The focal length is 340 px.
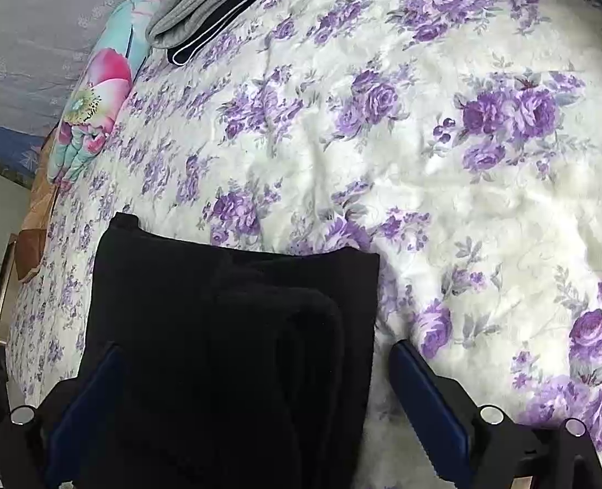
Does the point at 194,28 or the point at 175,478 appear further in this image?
the point at 194,28

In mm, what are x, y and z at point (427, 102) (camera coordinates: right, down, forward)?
(58, -62, 135)

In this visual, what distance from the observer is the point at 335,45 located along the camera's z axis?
0.198 meters

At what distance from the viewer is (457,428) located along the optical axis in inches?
2.62

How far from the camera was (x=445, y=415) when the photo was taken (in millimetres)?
72

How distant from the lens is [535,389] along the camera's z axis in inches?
2.90

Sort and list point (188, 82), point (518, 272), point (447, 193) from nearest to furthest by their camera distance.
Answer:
1. point (518, 272)
2. point (447, 193)
3. point (188, 82)

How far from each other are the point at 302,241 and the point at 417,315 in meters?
0.069

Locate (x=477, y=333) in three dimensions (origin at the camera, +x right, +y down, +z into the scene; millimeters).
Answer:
(56, 27, 93)

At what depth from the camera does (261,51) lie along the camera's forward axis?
266 mm

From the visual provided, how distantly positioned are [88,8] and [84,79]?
33.1cm

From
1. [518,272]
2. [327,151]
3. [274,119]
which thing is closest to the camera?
[518,272]

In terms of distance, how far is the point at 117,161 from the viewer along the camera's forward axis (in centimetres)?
47.2

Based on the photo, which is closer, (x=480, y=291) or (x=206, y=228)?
(x=480, y=291)

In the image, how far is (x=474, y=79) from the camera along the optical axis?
12.0 cm

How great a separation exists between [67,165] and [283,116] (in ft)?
2.408

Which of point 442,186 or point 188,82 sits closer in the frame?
point 442,186

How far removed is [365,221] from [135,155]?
393mm

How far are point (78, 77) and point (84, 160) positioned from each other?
0.498 meters

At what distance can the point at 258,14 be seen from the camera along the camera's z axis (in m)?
0.314

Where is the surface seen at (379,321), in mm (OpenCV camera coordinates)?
(28, 27, 118)

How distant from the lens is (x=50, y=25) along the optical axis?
624 millimetres

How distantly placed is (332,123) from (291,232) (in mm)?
63
